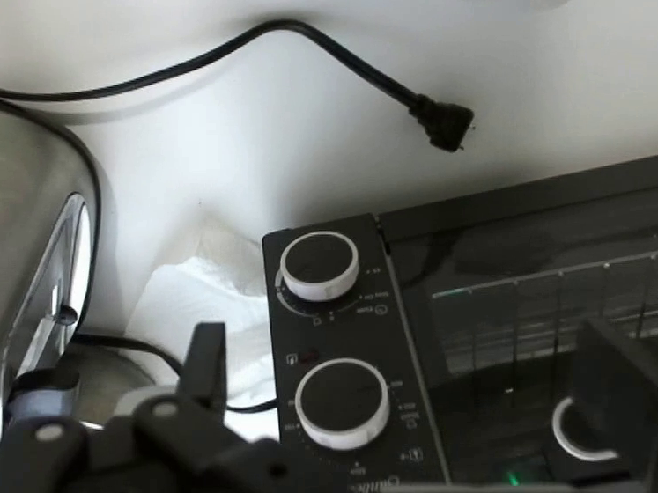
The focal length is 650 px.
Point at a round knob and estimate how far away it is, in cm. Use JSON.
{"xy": [341, 392], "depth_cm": 29.9}
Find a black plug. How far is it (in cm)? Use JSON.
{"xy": [442, 116], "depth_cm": 35.0}
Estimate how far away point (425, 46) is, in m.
0.35
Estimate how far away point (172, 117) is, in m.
0.37
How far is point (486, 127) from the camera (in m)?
0.39
